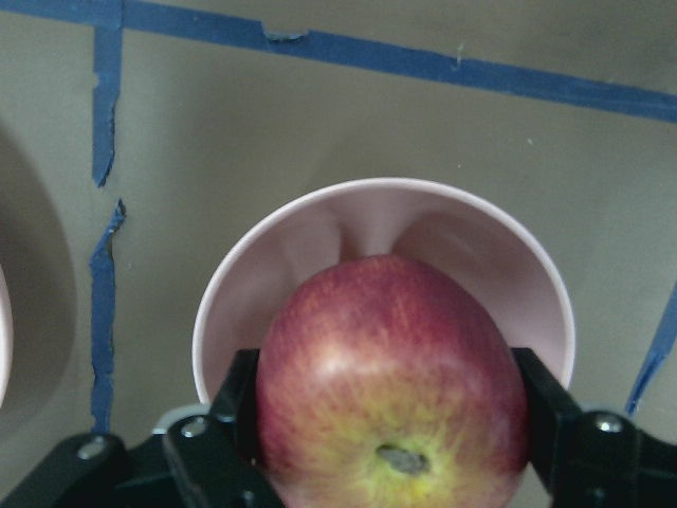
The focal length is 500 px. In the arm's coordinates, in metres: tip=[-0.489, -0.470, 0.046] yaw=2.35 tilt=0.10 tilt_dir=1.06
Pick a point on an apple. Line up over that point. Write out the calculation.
Apple: at (391, 399)
Going straight down, the gripper lands at: (382, 372)
Gap right in the picture ≈ -0.002 m
Gap up in the picture ≈ 0.021 m (measured parallel to the ground, though from here the point appears below the landing spot)
Picture right, in the arm's axes = (cos(yaw), sin(yaw)) = (cos(2.35), sin(2.35)) = (-0.703, 0.711)
Picture up, in the arm's axes = (-sin(yaw), cos(yaw)) = (-0.711, -0.703)
Move = gap right * picture right + gap up * picture up = -0.002 * (-0.703, 0.711) + 0.021 * (-0.711, -0.703) = (-0.014, -0.016) m
Target = tip + move = (-0.489, -0.470) + (-0.014, -0.016) = (-0.503, -0.486) m
Length of the move = sqrt((-0.014)^2 + (-0.016)^2) = 0.021 m
Lined up before moving (within 0.02 m)? 0.021 >= 0.02, so no
